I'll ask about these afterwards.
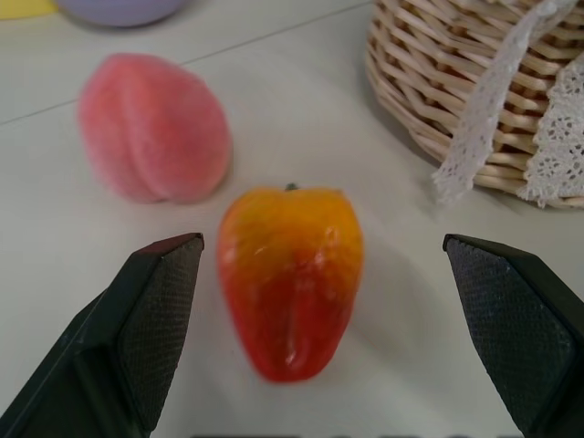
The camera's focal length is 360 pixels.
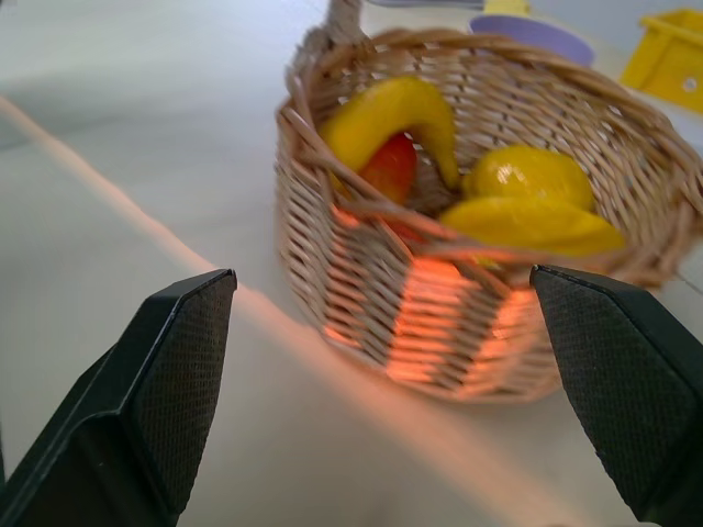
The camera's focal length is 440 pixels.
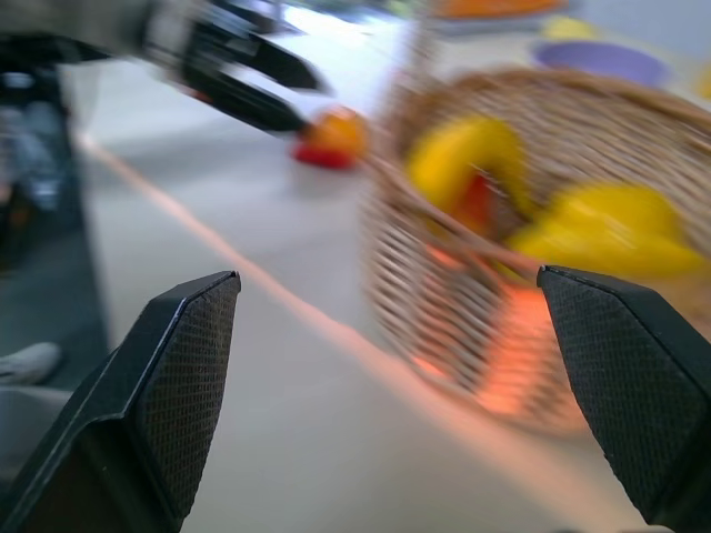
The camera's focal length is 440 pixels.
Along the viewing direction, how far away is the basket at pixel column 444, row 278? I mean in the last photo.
175 mm

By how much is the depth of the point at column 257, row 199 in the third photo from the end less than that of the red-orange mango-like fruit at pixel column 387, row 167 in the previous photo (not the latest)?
103 mm

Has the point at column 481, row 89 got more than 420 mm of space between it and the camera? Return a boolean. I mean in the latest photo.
false

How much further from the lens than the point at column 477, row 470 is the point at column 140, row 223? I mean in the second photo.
79 mm

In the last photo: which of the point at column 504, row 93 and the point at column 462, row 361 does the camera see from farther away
the point at column 504, row 93

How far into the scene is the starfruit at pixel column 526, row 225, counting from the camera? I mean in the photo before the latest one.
206 mm

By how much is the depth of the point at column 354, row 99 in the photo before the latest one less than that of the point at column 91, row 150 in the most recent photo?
171 mm

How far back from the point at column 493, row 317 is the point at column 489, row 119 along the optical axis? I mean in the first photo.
63 mm

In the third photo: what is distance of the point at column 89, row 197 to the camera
343 mm

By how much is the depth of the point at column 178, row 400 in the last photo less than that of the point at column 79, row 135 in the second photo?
248 mm

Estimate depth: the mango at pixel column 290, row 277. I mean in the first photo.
113 mm

